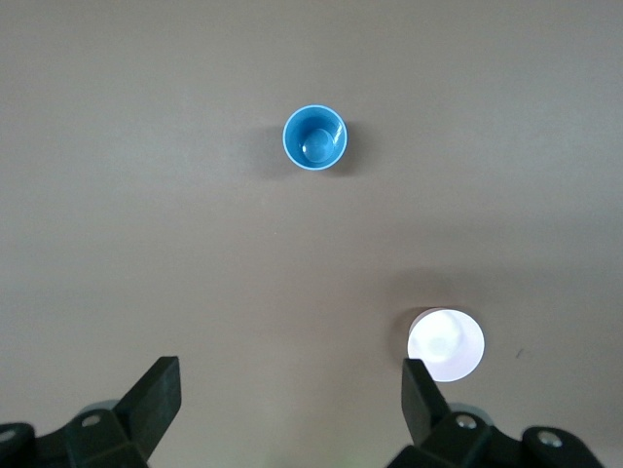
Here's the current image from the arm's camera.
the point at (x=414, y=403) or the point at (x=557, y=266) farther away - The point at (x=557, y=266)
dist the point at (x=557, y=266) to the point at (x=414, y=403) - 58.8 centimeters
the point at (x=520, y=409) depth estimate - 63.6 centimeters
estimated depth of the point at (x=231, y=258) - 61.6 centimeters
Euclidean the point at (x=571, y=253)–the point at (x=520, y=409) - 27.6 centimeters
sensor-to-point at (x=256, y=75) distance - 57.6 centimeters
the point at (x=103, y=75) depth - 58.3 centimeters
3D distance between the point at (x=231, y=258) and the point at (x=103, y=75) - 34.8 centimeters
